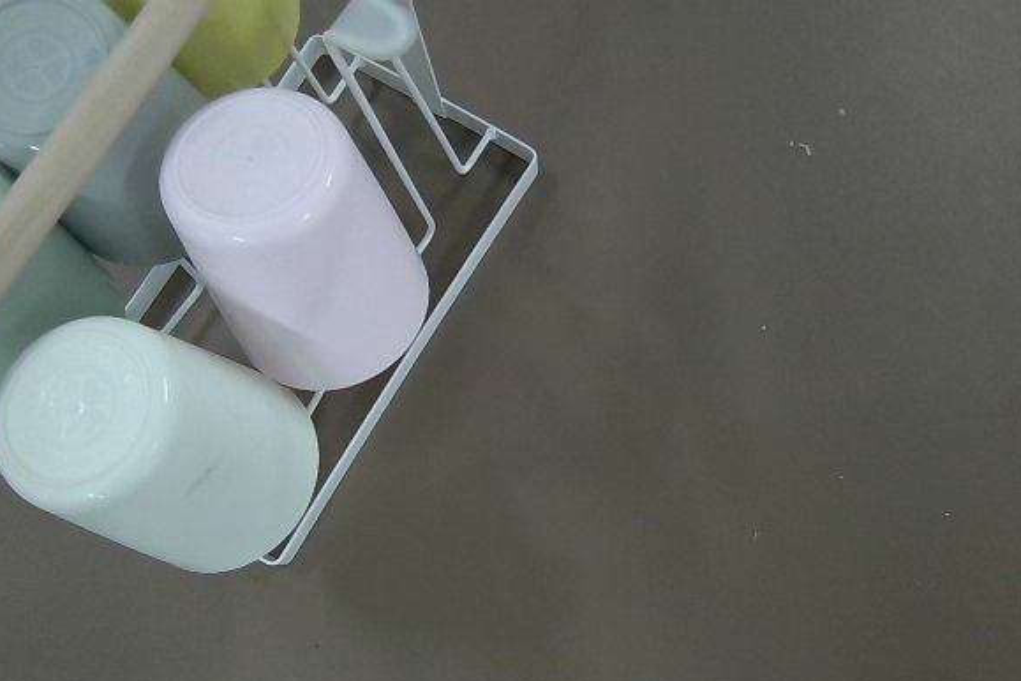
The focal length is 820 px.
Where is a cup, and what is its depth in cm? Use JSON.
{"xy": [290, 228], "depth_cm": 23.3}
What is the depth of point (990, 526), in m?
0.36
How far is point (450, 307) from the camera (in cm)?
39.2
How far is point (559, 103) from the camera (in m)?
0.41
